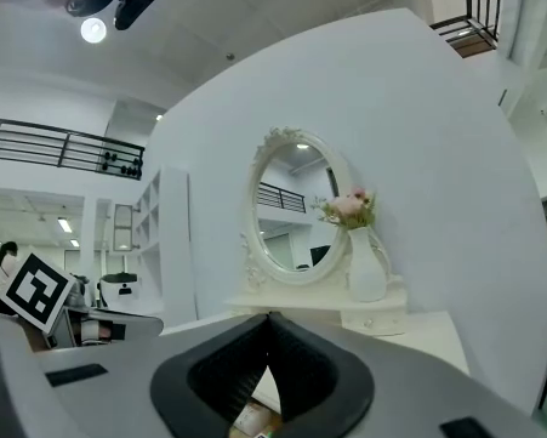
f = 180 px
By my estimate, pixel (199, 125) is 1478 mm from the camera.
Comparing pixel (257, 70) with pixel (295, 97), the object at greater depth is pixel (257, 70).
Measured from the camera, pixel (158, 308) is 1099 mm away.
Relative to the camera, pixel (238, 215) sits at a depth of 1013 mm.
Given pixel (268, 175) and pixel (204, 219), the farther one from the lens is pixel (204, 219).
